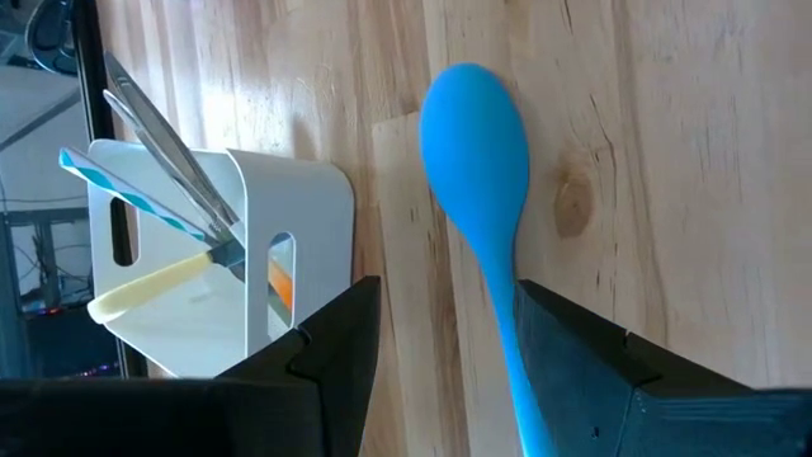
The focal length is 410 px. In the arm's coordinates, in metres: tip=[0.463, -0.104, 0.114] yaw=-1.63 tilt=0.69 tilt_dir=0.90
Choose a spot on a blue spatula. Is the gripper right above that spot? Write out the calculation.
Blue spatula: pixel (489, 191)
Going straight down, the gripper lands at: (550, 277)
Gap right in the image: about -0.025 m
Gap up in the image: about 0.041 m
Image right, in the arm's axes = (cos(yaw), sin(yaw)) = (cos(-1.63), sin(-1.63)) = (-0.059, -0.998)
Image up, in the arm's axes = (-sin(yaw), cos(yaw)) = (0.998, -0.059)
Move = gap right * image right + gap up * image up = -0.025 * (-0.059, -0.998) + 0.041 * (0.998, -0.059) = (0.042, 0.023) m
Target = tip + move = (0.463, -0.104) + (0.042, 0.023) = (0.505, -0.081) m
Length of the move = sqrt(0.042^2 + 0.023^2) = 0.048 m
Lined up (within 0.02 m)? 0.048 >= 0.02, so no
